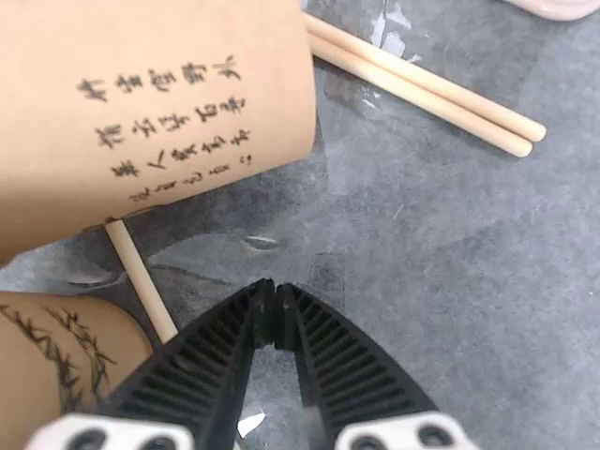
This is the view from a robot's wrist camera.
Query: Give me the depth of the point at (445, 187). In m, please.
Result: Roughly 0.134 m
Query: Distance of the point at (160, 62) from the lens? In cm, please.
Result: Roughly 8.2 cm
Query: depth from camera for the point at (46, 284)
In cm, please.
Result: Roughly 14.0 cm
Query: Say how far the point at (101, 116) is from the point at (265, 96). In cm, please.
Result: Roughly 3.3 cm
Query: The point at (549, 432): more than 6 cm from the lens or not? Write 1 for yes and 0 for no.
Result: 1
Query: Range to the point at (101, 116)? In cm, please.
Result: Roughly 8.1 cm
